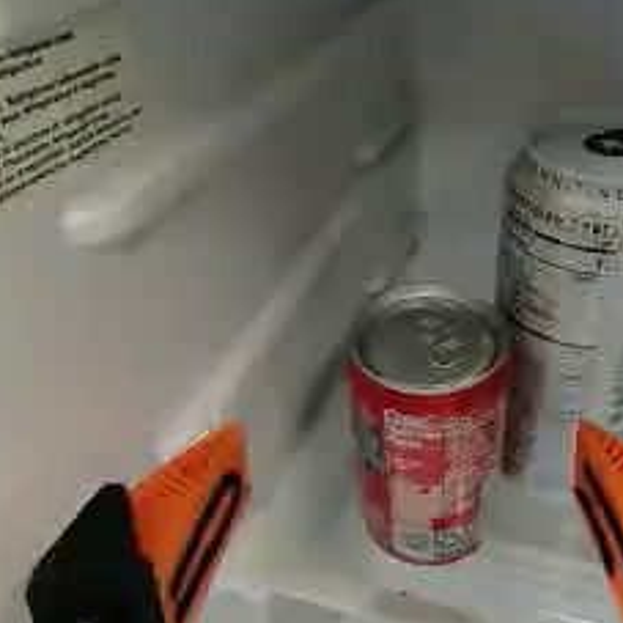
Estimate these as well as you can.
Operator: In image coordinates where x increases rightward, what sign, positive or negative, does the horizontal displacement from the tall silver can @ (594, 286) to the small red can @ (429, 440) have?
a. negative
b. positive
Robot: a
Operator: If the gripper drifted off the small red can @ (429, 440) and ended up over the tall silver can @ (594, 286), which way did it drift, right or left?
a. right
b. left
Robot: a
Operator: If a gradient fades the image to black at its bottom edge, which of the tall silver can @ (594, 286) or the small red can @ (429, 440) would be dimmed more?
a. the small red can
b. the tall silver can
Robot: a
